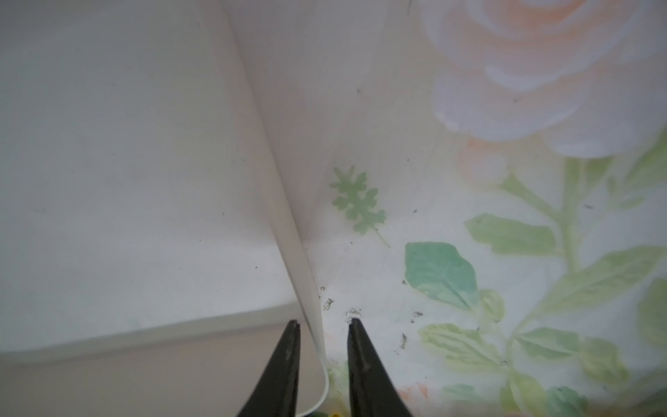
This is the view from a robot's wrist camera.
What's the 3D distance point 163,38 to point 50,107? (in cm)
6.6 cm.
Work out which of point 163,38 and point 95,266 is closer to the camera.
Point 163,38.
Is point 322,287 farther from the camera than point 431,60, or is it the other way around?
Point 322,287.
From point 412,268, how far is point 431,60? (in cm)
9.4 cm.
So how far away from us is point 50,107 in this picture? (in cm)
11.0 cm.
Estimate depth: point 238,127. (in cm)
10.9 cm.
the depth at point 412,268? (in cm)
12.7 cm.
